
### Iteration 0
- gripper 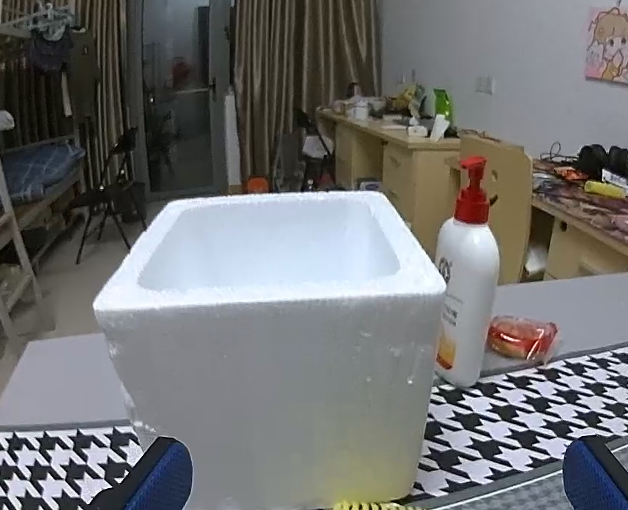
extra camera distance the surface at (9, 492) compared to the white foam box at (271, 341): 2.0 in
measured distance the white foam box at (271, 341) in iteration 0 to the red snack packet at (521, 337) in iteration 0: 11.7 in
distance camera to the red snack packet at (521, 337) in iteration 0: 15.8 in

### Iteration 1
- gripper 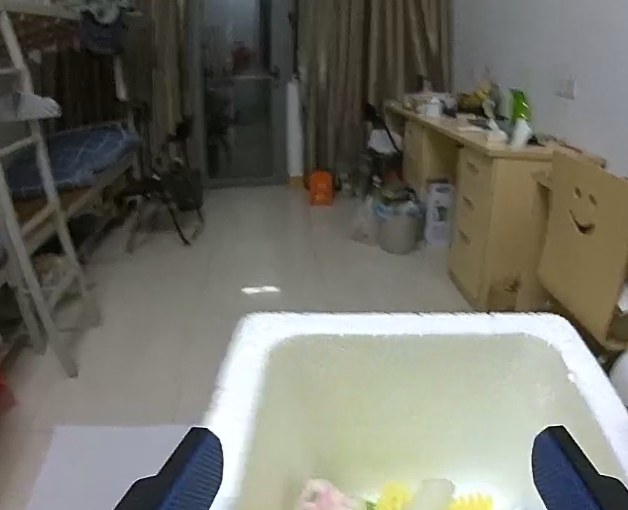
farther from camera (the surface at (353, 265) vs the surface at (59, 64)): the surface at (59, 64)
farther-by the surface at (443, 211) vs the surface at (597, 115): 31.5 in
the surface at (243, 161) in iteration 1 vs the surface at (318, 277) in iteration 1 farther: the surface at (243, 161) in iteration 1
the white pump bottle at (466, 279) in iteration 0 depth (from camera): 13.1 in
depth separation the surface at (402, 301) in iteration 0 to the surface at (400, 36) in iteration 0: 113.5 in
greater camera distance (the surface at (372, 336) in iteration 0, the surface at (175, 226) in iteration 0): the surface at (175, 226) in iteration 0
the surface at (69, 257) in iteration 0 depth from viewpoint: 105.7 in
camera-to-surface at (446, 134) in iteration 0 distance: 77.0 in
